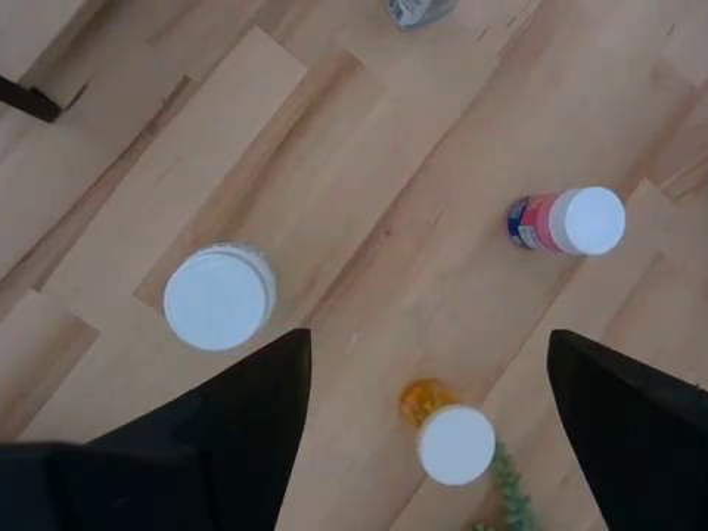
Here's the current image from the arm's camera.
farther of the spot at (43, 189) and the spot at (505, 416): the spot at (505, 416)
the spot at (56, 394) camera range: 0.300 m
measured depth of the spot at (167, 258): 0.303 m
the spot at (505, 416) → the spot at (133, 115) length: 0.318 m
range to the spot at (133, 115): 0.294 m
